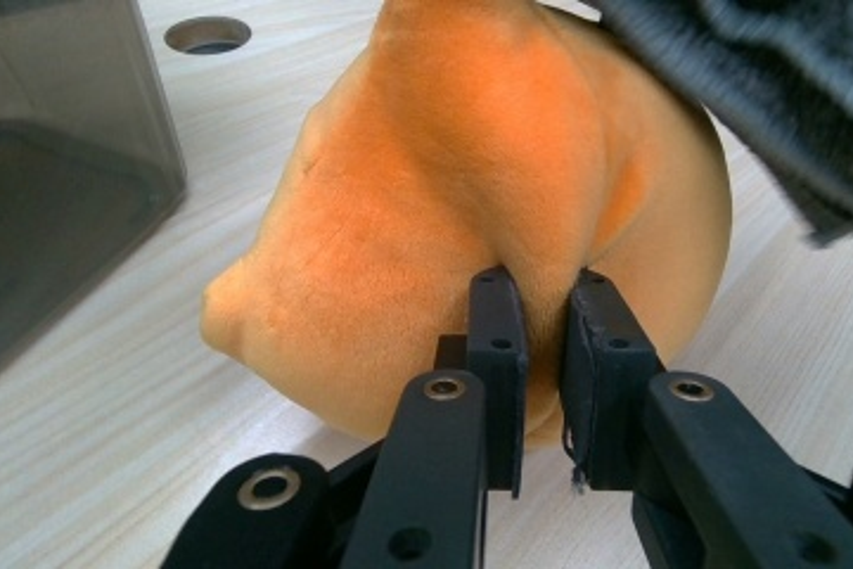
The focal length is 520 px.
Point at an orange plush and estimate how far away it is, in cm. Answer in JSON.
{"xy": [465, 188], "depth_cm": 9.2}
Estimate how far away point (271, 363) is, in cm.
10.6
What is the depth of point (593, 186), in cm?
9.2
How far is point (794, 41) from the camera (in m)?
0.10
